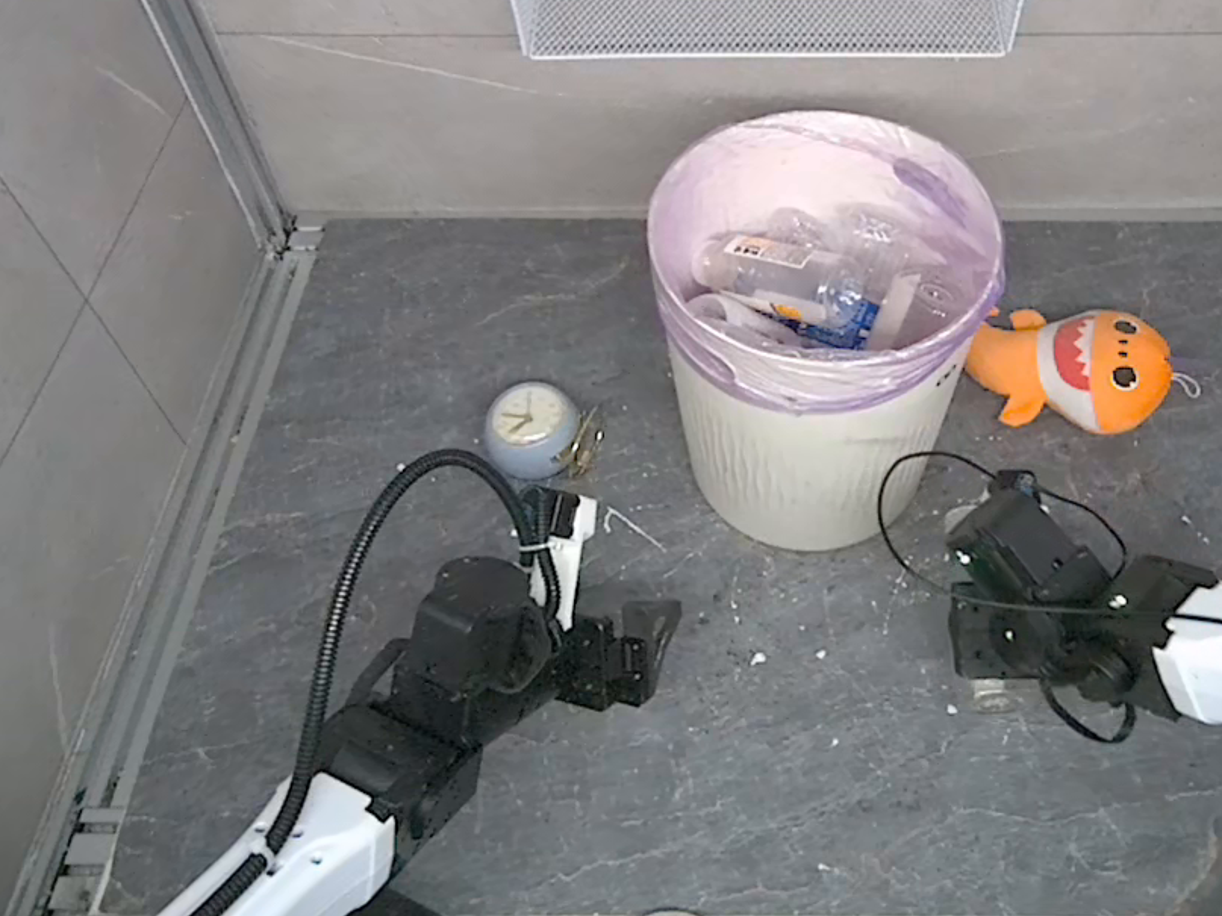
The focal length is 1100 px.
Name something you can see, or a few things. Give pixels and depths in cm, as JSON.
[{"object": "pink bin liner bag", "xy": [804, 262], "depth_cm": 84.9}, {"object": "orange shark plush toy", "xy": [1097, 373], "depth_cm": 99.9}]
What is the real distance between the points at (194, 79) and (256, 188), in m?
0.17
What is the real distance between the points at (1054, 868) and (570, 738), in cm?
37.9
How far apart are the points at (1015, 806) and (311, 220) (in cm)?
94.3
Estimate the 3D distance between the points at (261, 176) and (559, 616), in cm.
70.4
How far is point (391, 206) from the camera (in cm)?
124.8
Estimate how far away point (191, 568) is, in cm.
98.9
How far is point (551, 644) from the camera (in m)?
0.73
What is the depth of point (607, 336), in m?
1.12
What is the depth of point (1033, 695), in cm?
89.4
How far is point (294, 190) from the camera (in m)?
1.23
